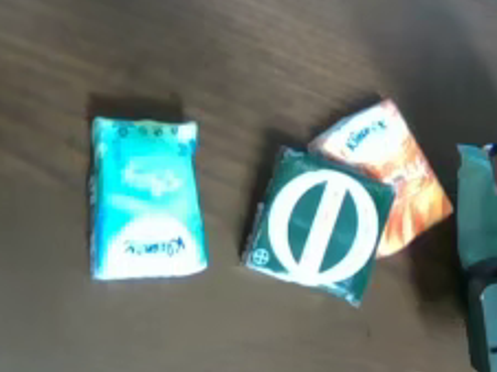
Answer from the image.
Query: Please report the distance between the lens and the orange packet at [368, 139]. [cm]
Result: Somewhere near 39.0 cm.
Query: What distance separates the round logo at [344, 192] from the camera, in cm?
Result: 36.0 cm or so.
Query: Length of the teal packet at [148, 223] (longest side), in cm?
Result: close to 7.2 cm
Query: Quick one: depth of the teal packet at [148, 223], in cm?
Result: Estimated at 33.0 cm.
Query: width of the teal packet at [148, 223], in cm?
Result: Roughly 4.9 cm.
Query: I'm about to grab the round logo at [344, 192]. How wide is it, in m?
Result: 0.055 m wide.
